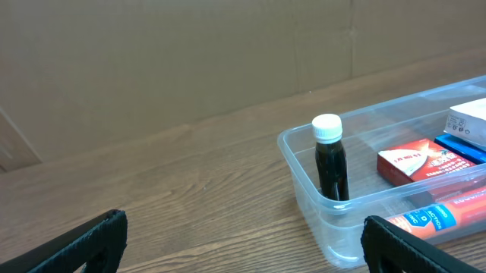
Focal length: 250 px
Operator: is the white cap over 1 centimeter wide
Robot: Yes
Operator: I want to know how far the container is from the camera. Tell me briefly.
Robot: The container sits 30.3 centimeters from the camera.
